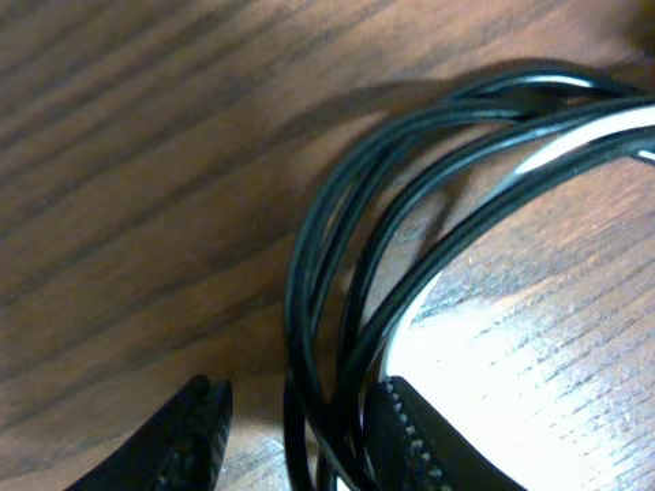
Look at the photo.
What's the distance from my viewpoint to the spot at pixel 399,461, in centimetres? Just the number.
7.1
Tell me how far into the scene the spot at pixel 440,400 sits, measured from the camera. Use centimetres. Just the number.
10.5
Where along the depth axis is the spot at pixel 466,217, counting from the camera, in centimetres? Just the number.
9.6
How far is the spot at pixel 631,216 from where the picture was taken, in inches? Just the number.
4.0
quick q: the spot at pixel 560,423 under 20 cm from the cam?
Yes.
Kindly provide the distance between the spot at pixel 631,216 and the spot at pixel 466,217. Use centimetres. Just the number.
3.9
